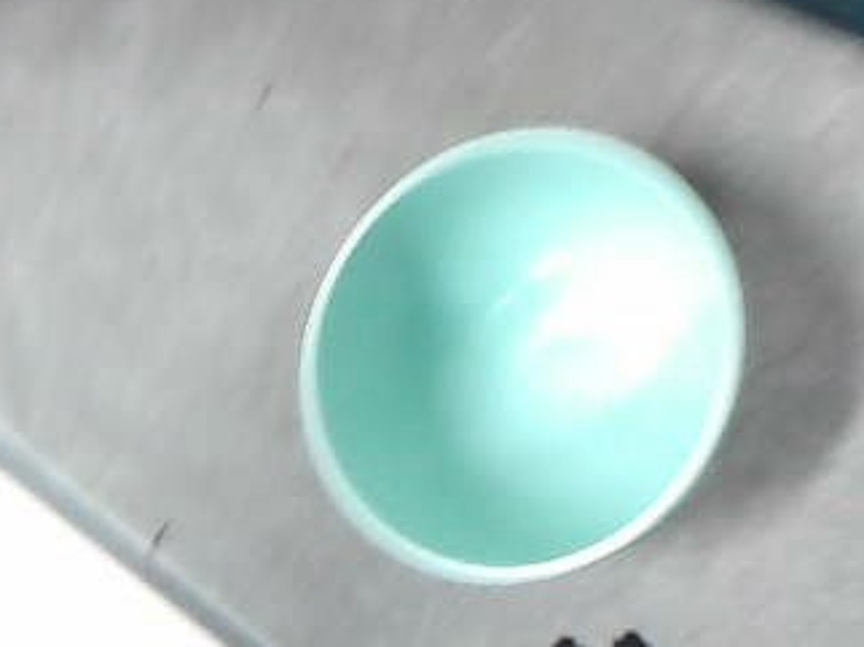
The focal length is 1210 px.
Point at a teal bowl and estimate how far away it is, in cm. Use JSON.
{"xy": [527, 334], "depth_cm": 37.3}
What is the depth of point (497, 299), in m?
0.37
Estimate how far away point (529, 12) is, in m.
0.40
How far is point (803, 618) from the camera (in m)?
0.33
